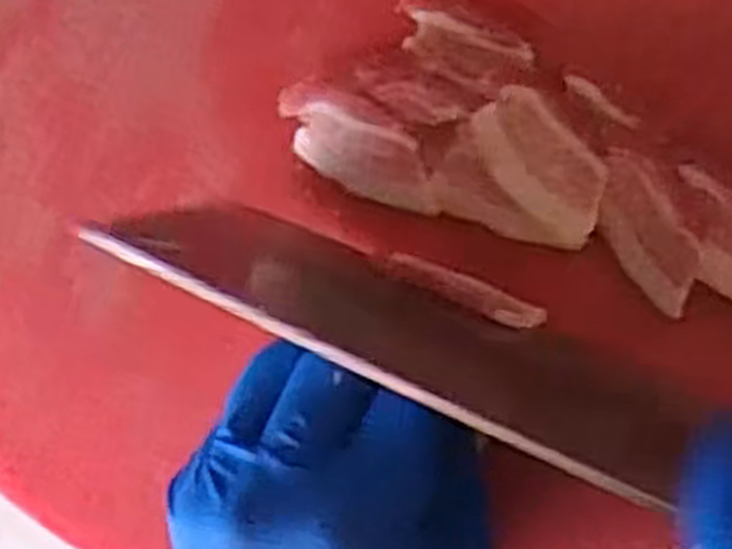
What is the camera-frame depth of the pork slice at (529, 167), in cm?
34.5
